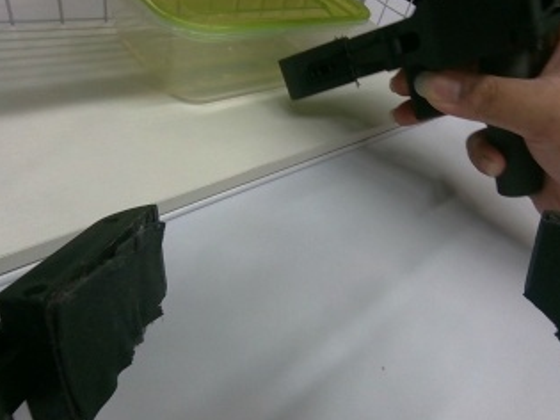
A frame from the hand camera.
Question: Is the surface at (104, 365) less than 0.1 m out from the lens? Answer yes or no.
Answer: Yes.

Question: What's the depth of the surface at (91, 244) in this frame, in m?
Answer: 0.072 m.

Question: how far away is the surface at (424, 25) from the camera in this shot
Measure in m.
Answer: 0.158 m.

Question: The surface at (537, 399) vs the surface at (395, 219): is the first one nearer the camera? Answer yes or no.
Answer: Yes.

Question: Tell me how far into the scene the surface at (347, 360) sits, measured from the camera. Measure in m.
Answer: 0.153 m.

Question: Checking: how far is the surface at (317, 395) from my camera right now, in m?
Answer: 0.142 m.

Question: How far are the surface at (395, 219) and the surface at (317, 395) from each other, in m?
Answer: 0.112 m.

